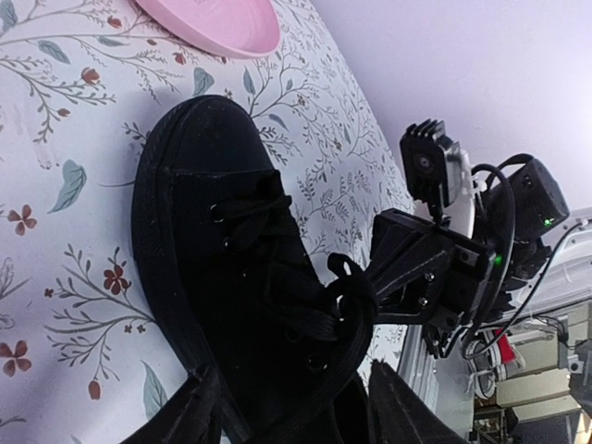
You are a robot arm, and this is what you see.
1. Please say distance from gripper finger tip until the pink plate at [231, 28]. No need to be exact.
29 cm, roughly.
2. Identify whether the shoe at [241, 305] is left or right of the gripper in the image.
left
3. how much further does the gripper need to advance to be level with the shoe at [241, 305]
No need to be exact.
4 cm or so.
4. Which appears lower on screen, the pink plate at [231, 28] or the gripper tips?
The gripper tips are lower in the picture.
